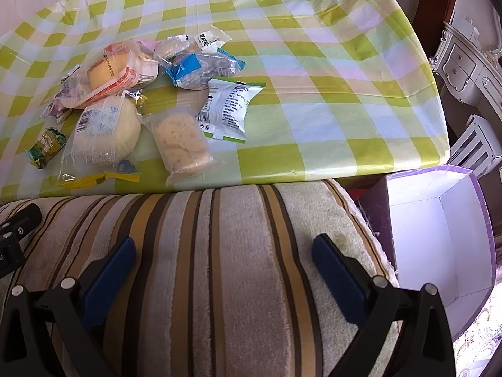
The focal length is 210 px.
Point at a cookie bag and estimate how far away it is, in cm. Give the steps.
Pixel: (180, 139)
Endpoints: (158, 150), (203, 133)
Apparent size = sqrt((203 - 158)^2 + (150 - 133)^2) = 48 px
Physical size: about 4.1 cm
Distance = focal length * physical size / apparent size = 210 * 4.1 / 48 = 17.9 cm
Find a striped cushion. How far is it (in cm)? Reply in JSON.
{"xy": [224, 307], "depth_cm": 8.3}
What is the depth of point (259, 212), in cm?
13.1
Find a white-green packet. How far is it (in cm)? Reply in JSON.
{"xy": [220, 119], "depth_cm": 18.5}
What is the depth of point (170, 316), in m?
0.081
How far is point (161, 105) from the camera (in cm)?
22.4
